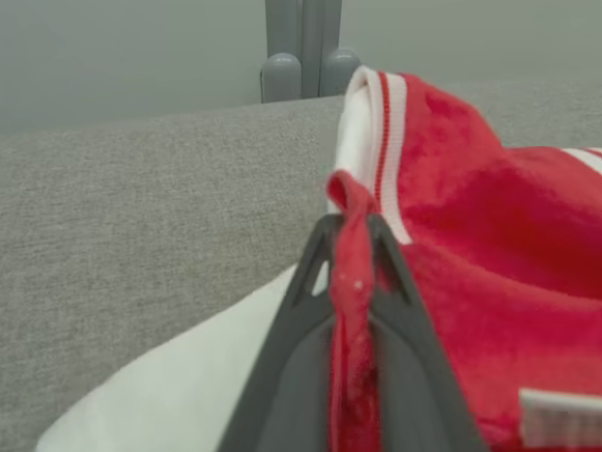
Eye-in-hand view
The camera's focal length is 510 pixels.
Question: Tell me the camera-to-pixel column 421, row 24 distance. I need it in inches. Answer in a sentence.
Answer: It's roughly 20.5 inches from the lens.

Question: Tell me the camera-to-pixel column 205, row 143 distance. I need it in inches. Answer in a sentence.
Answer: It's roughly 8.4 inches from the lens.

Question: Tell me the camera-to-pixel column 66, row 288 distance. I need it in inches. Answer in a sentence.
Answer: It's roughly 6.1 inches from the lens.

